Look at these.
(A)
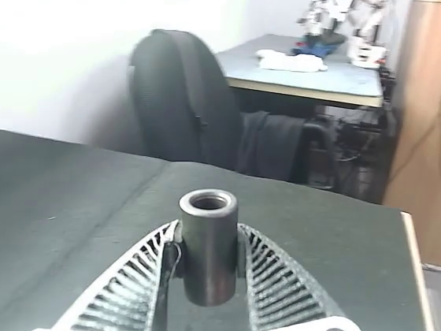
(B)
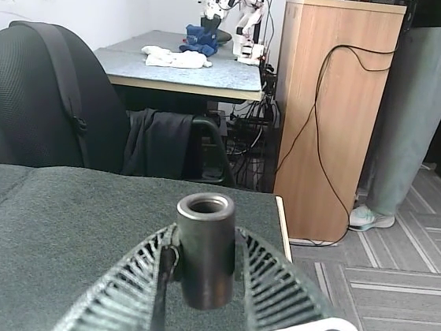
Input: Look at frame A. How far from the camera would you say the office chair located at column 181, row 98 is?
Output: 55.4cm.
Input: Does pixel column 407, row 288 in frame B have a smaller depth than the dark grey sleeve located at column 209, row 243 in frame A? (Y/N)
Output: N.
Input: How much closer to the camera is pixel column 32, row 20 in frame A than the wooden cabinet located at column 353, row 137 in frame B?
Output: 46.2cm.
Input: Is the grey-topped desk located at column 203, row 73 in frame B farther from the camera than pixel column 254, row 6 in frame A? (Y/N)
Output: N.
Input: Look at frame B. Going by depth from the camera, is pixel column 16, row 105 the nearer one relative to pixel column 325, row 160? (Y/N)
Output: Y.
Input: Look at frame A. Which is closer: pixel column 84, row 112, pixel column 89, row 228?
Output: Pixel column 89, row 228.
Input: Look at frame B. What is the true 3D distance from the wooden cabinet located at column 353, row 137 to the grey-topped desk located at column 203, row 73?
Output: 49.8cm.
